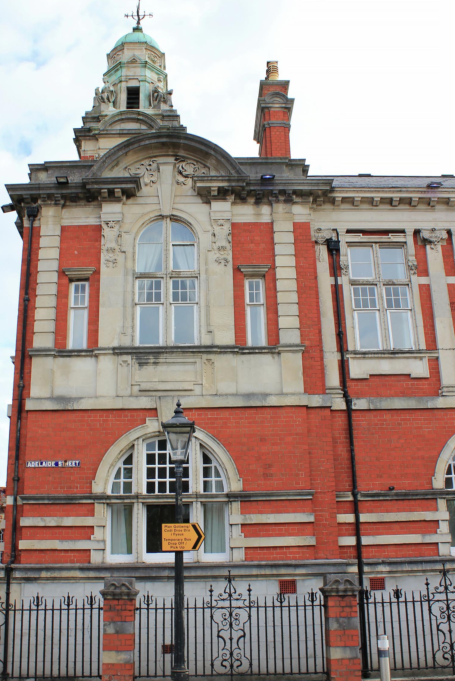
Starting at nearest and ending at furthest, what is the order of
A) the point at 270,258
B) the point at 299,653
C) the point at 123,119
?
1. the point at 299,653
2. the point at 270,258
3. the point at 123,119

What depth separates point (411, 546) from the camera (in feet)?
46.3

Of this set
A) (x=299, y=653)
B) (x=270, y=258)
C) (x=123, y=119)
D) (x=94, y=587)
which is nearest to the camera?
(x=299, y=653)

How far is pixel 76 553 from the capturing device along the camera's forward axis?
13.3m

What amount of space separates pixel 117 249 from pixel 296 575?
8498 mm

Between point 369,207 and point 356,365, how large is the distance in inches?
168

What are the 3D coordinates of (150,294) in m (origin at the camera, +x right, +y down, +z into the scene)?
(-1.88, -1.12, 15.40)

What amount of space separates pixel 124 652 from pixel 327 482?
19.9 ft

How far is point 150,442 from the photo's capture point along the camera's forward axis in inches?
559

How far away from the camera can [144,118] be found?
24400mm

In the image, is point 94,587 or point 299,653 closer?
point 299,653

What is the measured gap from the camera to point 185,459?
10469 mm

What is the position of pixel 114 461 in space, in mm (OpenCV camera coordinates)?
(-2492, 2681, 13918)

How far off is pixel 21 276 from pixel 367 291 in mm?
8675

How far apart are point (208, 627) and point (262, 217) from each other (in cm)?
952

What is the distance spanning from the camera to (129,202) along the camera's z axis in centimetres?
1588

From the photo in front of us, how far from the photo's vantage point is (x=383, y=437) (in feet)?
48.8

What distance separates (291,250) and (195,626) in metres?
8.89

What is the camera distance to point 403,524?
14259 millimetres

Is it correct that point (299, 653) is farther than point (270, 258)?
No

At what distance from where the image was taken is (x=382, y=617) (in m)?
11.2

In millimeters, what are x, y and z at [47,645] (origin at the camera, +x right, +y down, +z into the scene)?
(-3611, 6131, 12520)
